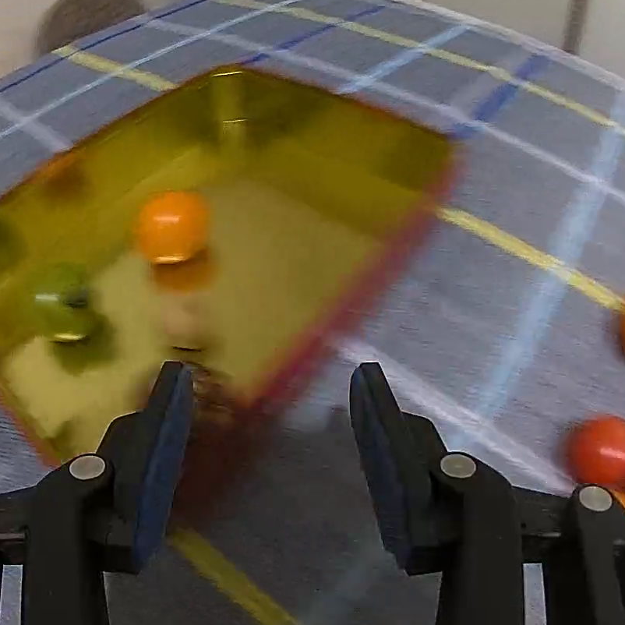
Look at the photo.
Question: Does the gold tin tray or the orange seen at (171, 231) sit farther from the camera?
A) the orange
B) the gold tin tray
Answer: B) the gold tin tray

Question: How broad is the orange seen at (171, 231)?
A) 0.037 m
B) 0.019 m
Answer: A) 0.037 m

